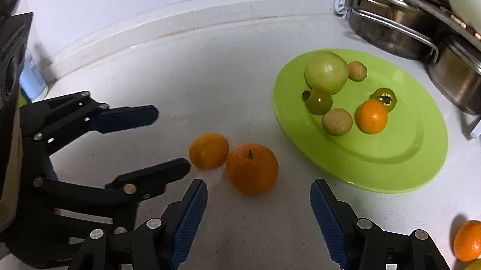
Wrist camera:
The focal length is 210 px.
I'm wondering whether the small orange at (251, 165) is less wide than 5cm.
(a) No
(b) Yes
(b)
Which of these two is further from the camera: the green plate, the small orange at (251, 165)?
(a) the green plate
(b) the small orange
(a)
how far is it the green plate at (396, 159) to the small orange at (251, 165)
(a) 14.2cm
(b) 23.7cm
(a)
